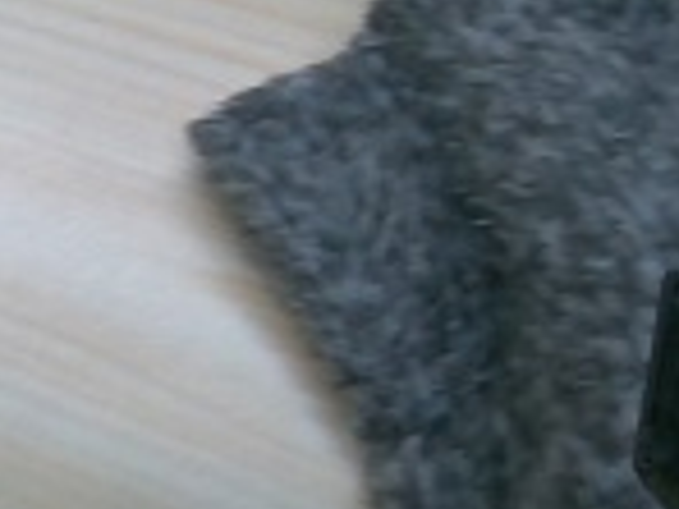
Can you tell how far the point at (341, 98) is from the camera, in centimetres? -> Somewhere near 18.5 centimetres.
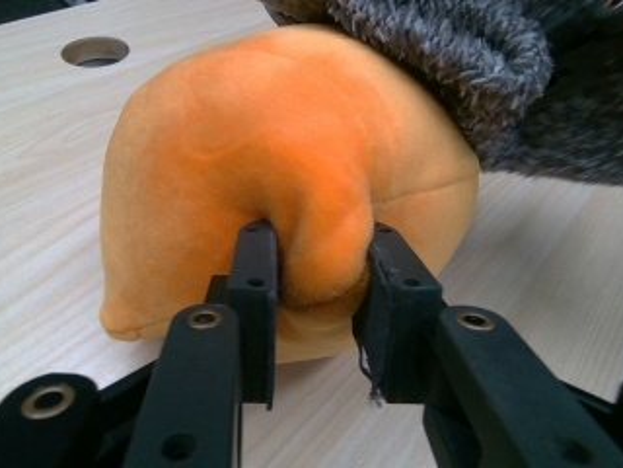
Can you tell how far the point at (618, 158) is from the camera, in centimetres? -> Somewhere near 14.0 centimetres.
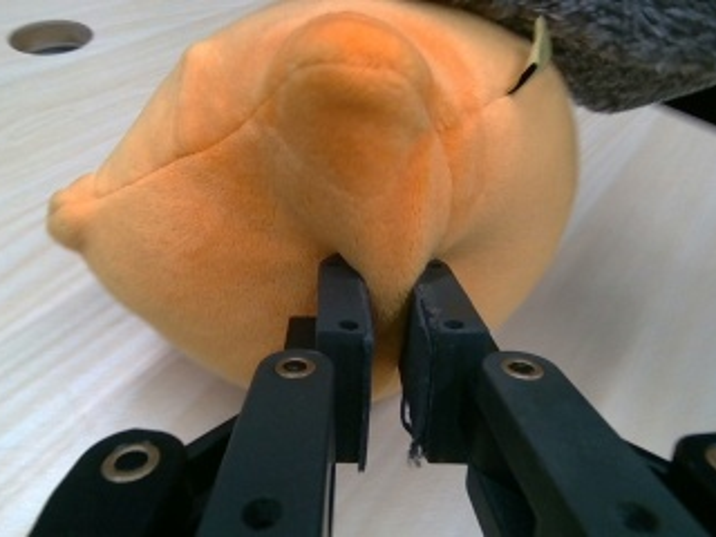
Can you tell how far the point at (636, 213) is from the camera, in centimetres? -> Somewhere near 26.2 centimetres.
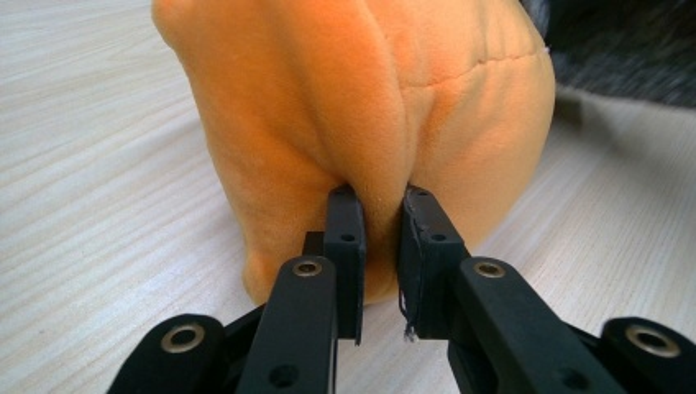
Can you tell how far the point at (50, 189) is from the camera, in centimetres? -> Somewhere near 15.4 centimetres.
